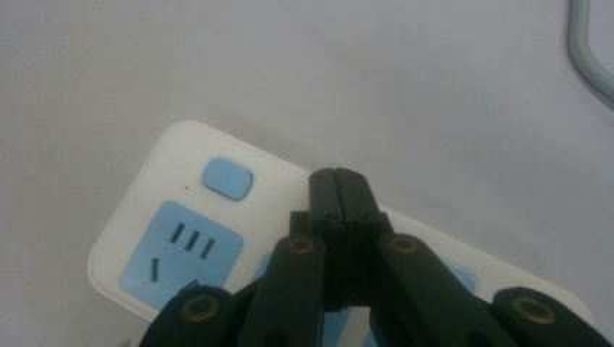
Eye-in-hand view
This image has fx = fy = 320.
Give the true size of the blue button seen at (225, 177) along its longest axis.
1.8 centimeters
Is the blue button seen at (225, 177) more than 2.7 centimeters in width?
no
